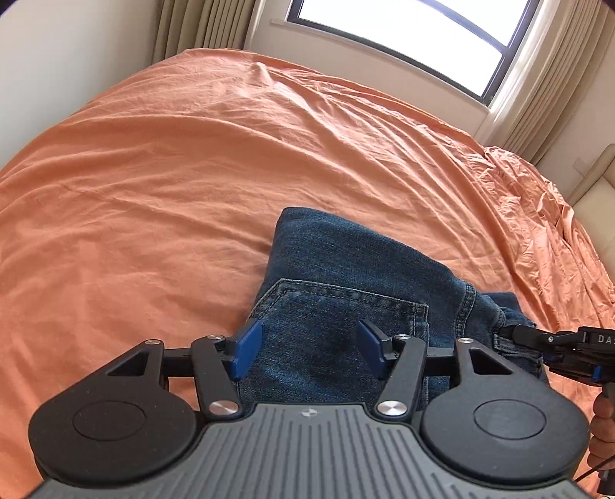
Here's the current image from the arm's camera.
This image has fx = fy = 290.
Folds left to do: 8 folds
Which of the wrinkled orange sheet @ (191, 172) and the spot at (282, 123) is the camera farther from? It would be the spot at (282, 123).
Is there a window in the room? Yes, there is.
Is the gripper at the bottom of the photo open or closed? The gripper is open, with a gap between its two blue-tipped fingers.
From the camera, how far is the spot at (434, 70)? 136.8 centimetres from the camera.
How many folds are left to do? There are 8 folds left to do.
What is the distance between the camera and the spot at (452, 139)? 76.3 centimetres, roughly.
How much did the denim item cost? I can't tell the price of the denim item from a photo.
